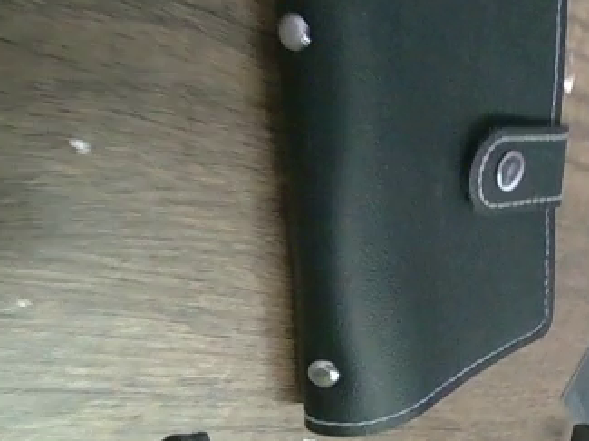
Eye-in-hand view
As far as I can tell, the card holder @ (426, 180) is 6.1 inches from the camera.
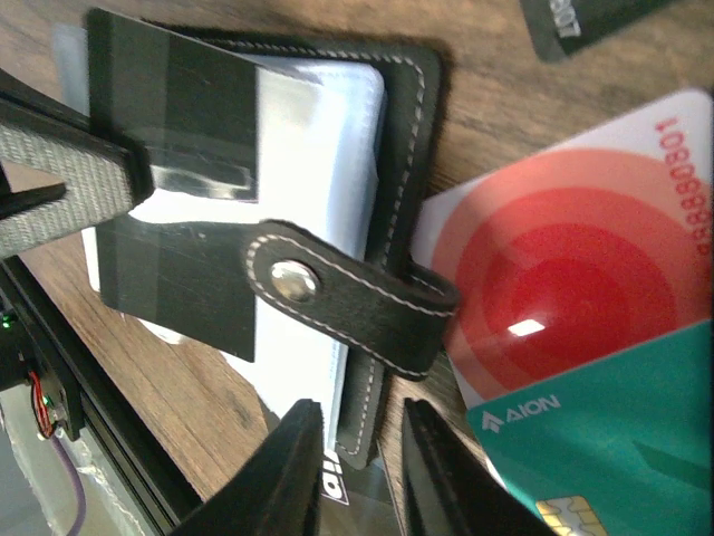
As far as I can tell, the surface at (606, 111) is 2.5 inches from the camera.
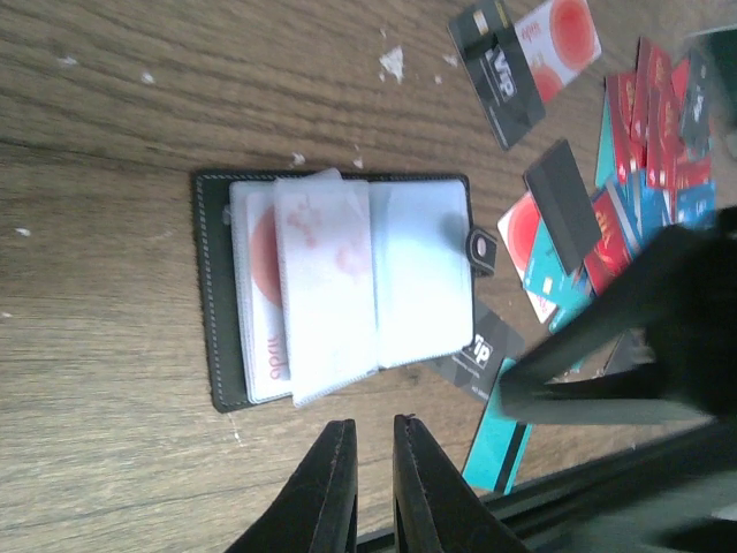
As far as I can tell, the card holder @ (335, 288) is 8.1 inches from the camera.
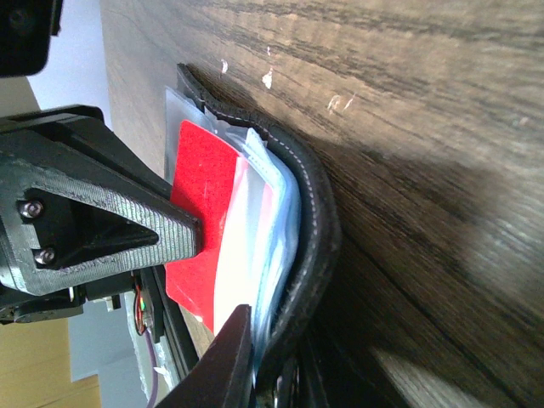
As far as I can tell, the red card @ (204, 187) is 4.5 inches from the camera.
